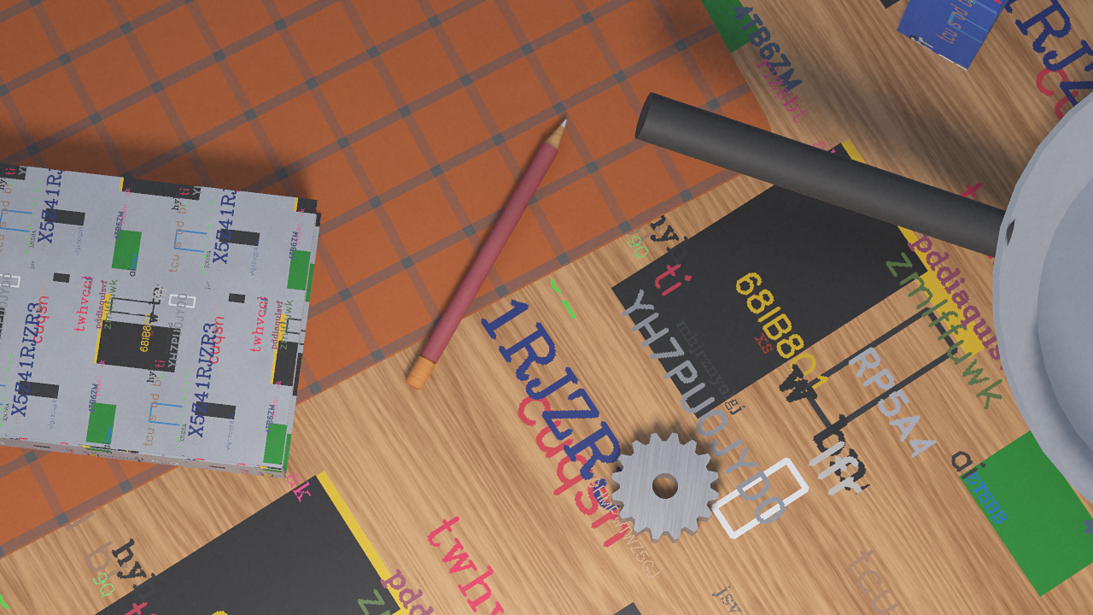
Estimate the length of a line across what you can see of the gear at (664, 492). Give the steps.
Real size ≈ 4.2 cm
Opposite edges: (664, 441), (664, 535)
Size in the image = 535 - 441 = 94 px
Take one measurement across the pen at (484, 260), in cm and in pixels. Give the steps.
Real size ≈ 14.2 cm
Opposite edges: (412, 386), (566, 119)
Size in the image = √((566 - 412)² + (386 - 119)²) = 308 px
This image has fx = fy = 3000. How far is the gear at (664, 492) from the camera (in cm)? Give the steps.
Distance = focal length × real size / size in the image = 3000 × 4.2 / 94 = 134.0 cm
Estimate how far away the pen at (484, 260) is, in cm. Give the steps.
Distance = focal length × real size / size in the image = 3000 × 14.2 / 308 = 138.3 cm
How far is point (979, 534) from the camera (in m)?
1.347
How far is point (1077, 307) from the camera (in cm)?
136.3
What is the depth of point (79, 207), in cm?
134.4
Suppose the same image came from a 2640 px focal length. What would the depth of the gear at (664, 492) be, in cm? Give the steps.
Distance = focal length × real size / size in the image = 2640 × 4.2 / 94 = 118.0 cm
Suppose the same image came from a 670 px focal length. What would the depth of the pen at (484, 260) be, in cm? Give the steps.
Distance = focal length × real size / size in the image = 670 × 14.2 / 308 = 30.9 cm
